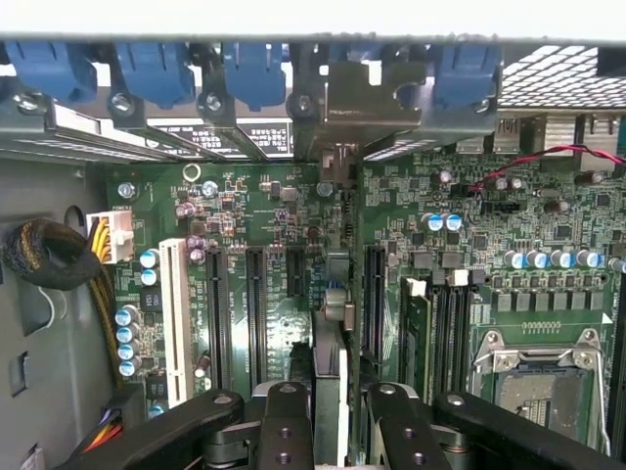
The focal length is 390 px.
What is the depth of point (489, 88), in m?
0.08
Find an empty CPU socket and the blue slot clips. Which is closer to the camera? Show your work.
Empty CPU socket: at (534, 378), depth ≈ 21.3 cm
Blue slot clips: at (156, 69), depth ≈ 7.2 cm
Depths: 7.2 < 21.3
Closer: blue slot clips
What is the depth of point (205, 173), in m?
0.19
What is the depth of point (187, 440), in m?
0.09
